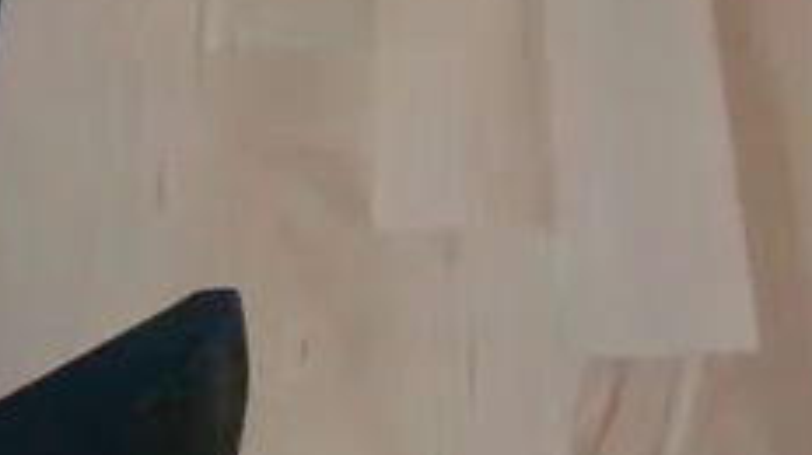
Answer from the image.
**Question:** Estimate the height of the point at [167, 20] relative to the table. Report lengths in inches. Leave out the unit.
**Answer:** 0.0

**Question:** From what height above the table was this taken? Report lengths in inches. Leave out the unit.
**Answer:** 10.2

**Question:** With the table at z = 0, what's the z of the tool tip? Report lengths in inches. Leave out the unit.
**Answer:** 6.1

